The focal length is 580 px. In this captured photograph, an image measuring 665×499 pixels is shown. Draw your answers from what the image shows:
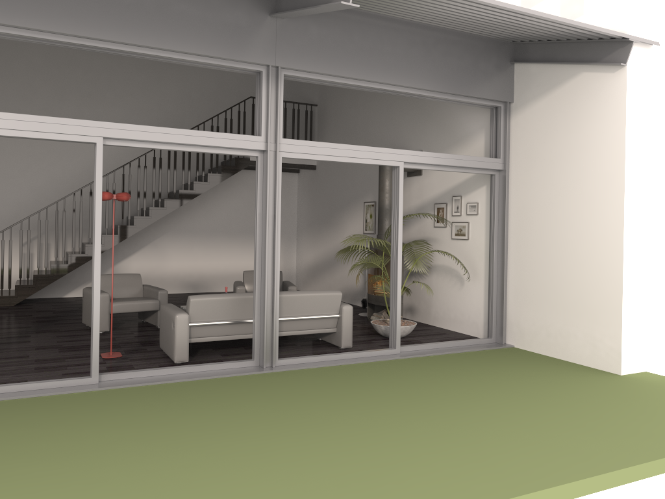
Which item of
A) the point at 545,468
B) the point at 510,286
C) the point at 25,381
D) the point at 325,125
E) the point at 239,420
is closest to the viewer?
the point at 545,468

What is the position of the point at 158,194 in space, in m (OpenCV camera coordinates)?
(-3.61, -0.67, 11.90)

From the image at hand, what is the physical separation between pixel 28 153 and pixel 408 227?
7231mm

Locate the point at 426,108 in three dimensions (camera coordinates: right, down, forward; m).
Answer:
(1.46, -1.83, 8.91)

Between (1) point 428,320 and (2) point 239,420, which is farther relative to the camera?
(1) point 428,320

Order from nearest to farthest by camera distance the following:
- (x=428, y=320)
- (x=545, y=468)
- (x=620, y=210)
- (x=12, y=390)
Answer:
(x=545, y=468)
(x=12, y=390)
(x=620, y=210)
(x=428, y=320)

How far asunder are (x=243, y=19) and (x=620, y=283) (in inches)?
183

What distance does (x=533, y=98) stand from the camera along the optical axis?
698 cm

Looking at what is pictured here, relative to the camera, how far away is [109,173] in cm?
1054

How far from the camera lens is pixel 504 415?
14.9ft

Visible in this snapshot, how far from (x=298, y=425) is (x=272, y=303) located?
1825mm

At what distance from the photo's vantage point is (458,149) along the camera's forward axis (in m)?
8.21

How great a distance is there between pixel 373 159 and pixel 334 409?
2895 millimetres

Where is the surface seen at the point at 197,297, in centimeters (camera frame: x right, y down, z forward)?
(-142, 73, 603)

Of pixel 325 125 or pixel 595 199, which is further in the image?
pixel 325 125

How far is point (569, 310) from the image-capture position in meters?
6.45

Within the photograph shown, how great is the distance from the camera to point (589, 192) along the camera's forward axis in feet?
20.5

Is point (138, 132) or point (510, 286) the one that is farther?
point (510, 286)

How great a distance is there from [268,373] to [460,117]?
15.2 ft

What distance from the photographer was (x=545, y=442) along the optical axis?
13.0 feet

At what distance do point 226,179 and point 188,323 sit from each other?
6944mm

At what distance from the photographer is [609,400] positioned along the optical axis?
4.99 meters

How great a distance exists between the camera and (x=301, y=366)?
5.92 metres
